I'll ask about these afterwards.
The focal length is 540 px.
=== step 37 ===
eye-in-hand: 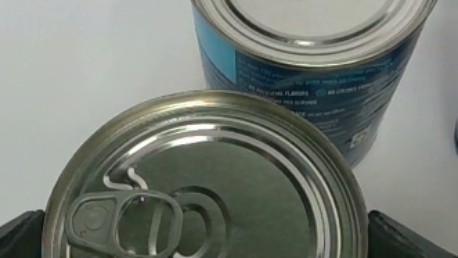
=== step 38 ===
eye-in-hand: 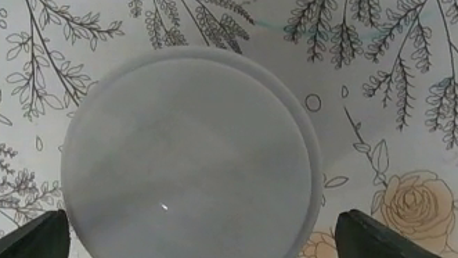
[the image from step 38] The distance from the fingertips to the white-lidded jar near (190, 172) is 2.2 cm.
